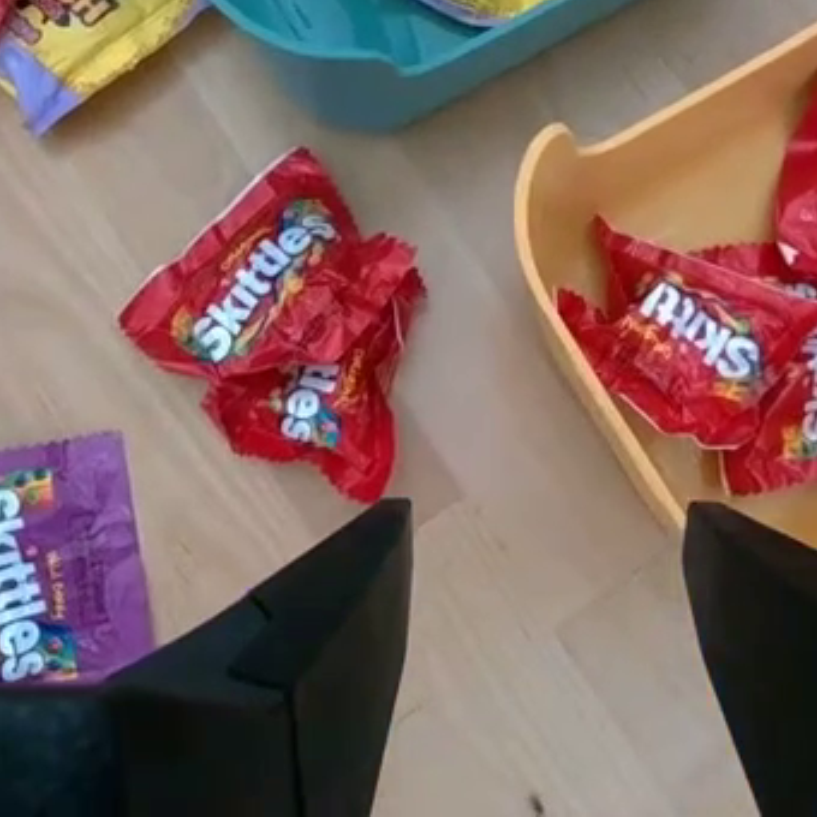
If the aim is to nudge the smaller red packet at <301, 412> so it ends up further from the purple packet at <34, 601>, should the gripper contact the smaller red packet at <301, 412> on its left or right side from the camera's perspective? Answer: left
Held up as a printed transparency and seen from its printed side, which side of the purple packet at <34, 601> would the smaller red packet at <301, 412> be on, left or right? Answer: right
